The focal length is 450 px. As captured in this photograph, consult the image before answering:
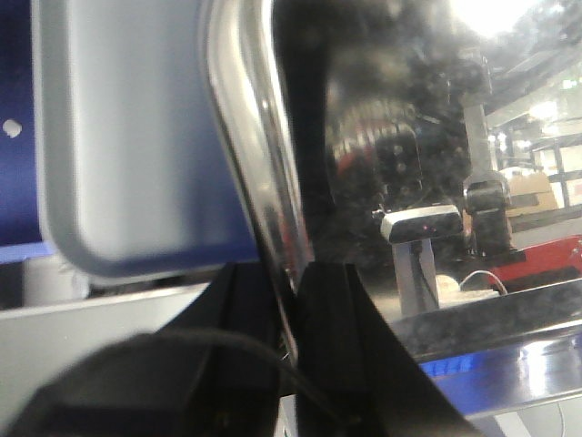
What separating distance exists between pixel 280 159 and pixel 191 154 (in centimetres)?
8.1

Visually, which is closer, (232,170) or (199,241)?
(232,170)

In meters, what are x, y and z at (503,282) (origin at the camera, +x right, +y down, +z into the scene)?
(0.086, 0.033, 0.175)

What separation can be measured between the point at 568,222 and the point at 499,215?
2.9 centimetres

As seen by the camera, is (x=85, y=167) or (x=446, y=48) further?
(x=85, y=167)

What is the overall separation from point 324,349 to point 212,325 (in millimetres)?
21

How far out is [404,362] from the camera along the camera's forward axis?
2.99 inches

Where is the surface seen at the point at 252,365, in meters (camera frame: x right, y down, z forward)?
(-0.005, 0.027, 0.074)

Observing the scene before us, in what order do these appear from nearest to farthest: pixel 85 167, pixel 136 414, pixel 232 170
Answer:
pixel 136 414 < pixel 232 170 < pixel 85 167

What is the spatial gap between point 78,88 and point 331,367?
0.614 feet

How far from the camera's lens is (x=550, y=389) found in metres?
0.192

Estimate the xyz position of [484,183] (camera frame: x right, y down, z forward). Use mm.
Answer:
(74, -5, 164)

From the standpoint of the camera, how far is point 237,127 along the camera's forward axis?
0.436ft

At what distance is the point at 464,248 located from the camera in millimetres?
169

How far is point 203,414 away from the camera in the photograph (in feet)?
0.209

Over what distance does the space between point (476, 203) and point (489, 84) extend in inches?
1.67

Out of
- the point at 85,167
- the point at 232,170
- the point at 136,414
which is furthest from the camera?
the point at 85,167

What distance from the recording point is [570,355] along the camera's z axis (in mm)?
193

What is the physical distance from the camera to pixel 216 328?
82mm

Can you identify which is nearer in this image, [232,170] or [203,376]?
[203,376]

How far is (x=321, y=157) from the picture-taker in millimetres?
152

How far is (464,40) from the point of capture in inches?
5.86

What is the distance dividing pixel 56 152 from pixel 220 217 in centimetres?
7.7
